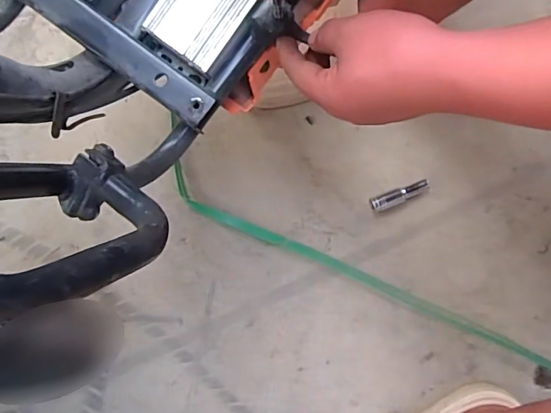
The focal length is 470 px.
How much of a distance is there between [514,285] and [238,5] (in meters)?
0.47

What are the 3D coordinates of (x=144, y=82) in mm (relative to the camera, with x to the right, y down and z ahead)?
(-102, -97, 367)

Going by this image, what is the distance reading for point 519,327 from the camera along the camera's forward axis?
23.09 inches

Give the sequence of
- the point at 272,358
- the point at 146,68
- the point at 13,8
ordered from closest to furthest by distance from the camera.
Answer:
the point at 146,68, the point at 13,8, the point at 272,358

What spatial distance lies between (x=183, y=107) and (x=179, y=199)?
0.28 meters

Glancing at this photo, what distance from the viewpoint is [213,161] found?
62.6 centimetres

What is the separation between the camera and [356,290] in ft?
1.98

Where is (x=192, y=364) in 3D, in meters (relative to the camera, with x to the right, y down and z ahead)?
(-0.105, 0.201, 0.598)

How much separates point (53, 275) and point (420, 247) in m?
0.51

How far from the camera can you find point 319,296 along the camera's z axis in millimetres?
605

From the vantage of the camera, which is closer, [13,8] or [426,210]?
[13,8]

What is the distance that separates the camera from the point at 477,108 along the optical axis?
0.28m

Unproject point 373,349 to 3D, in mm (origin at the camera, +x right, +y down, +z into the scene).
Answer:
(122, 179, 589)

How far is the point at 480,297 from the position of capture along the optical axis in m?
0.59

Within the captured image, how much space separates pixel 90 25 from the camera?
375 mm

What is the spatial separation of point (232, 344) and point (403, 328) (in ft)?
0.71

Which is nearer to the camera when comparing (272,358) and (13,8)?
(13,8)

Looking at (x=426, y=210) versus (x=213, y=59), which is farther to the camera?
(x=426, y=210)

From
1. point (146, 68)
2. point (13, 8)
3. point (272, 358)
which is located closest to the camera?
point (146, 68)

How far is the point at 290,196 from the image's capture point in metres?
0.62

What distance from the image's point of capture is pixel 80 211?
279 mm

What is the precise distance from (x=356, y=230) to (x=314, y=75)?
0.31 metres

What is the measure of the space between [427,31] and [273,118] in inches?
14.55
